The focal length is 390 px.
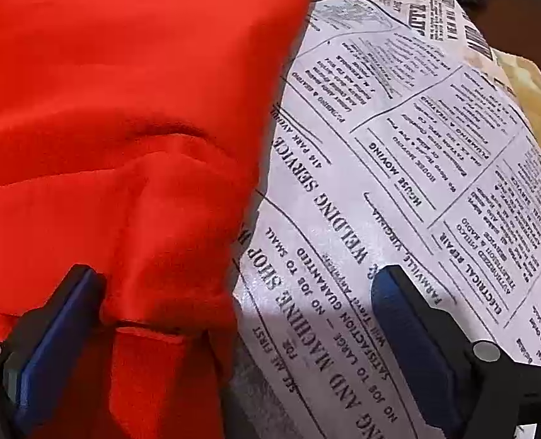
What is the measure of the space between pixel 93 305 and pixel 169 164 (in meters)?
0.046

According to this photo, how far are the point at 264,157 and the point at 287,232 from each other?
32 mm

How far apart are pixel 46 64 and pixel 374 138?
5.37 inches

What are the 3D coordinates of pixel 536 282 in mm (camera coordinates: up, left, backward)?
(-27, -101, -120)

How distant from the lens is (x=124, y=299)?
94 mm

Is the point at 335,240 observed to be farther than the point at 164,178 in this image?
Yes

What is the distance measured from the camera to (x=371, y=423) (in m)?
0.103

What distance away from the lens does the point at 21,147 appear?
11.5 centimetres

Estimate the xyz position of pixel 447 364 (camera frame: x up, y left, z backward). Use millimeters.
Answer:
(-31, -38, -72)

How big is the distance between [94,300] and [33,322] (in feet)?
0.068

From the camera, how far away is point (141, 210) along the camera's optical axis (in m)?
0.104

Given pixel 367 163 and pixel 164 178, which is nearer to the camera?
pixel 164 178

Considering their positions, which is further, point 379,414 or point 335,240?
point 335,240

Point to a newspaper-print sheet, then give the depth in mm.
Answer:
(402, 144), 142 mm

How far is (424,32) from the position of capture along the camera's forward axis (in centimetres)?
19.5

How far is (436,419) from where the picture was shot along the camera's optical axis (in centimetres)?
7.1

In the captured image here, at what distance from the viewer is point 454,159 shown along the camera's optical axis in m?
0.141

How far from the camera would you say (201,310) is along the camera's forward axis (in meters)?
0.101
